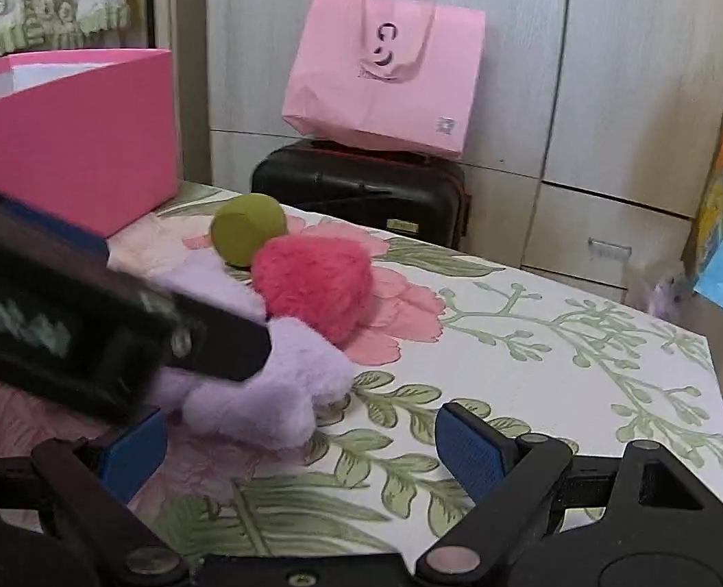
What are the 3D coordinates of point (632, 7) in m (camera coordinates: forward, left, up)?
(0.702, -0.491, 0.495)

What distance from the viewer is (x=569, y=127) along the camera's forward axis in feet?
2.757

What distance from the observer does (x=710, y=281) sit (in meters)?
0.531

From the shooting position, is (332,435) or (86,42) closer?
(332,435)

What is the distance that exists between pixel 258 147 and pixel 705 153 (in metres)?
0.900

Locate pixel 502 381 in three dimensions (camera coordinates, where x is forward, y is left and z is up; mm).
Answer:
(220, -63, -39)

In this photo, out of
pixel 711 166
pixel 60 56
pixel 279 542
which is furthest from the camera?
pixel 711 166

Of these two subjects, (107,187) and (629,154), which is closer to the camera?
(107,187)

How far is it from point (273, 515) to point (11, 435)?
0.354ft

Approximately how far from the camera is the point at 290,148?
0.851m

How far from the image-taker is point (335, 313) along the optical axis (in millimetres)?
219

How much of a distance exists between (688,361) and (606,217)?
2.388ft

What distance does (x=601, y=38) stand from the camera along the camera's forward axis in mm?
747

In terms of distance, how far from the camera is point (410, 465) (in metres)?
0.176

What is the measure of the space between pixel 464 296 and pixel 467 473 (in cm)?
16.1

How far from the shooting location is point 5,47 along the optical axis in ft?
2.428

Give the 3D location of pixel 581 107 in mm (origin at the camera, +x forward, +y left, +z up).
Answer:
(817, -403, 329)

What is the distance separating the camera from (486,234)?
3.212 feet

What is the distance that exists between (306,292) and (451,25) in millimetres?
688

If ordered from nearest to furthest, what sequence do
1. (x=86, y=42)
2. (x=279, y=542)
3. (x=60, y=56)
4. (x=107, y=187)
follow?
(x=279, y=542)
(x=107, y=187)
(x=60, y=56)
(x=86, y=42)

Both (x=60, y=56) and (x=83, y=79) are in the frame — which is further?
(x=60, y=56)

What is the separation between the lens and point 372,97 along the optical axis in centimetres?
77.5

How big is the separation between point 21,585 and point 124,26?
1.210 m
